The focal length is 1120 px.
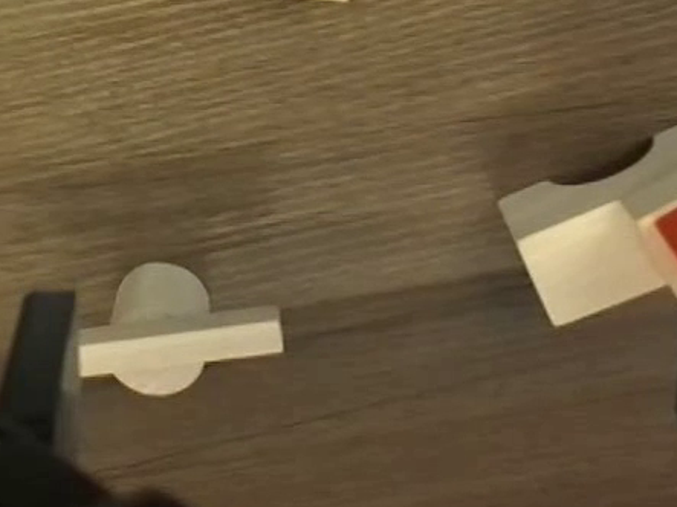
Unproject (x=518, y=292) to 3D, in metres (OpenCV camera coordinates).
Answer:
(0.054, 0.012, 0.351)

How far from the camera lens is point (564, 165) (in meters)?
0.333

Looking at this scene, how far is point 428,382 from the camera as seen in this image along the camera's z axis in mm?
365

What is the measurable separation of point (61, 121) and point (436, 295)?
126mm

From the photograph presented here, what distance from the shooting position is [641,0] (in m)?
0.313

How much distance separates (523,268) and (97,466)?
15.5 cm

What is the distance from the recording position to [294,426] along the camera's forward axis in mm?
372

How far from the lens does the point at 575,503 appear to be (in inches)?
15.28

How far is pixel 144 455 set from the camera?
1.230ft

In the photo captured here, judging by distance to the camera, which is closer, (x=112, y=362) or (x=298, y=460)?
(x=112, y=362)

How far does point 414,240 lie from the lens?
1.123ft

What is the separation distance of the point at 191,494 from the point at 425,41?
173 millimetres

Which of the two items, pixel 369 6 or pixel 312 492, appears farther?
pixel 312 492

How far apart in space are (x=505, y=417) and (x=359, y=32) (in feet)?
0.448

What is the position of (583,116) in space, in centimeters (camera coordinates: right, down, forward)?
(6.8, -3.9, 32.7)

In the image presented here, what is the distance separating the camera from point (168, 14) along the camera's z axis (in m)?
0.309

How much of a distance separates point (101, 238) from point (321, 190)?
0.069 m

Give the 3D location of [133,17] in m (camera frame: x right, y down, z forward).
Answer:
(-0.058, -0.067, 0.309)

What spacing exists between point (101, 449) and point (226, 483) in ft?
0.144

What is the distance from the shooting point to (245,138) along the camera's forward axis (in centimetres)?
32.6

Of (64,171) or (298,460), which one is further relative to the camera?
(298,460)
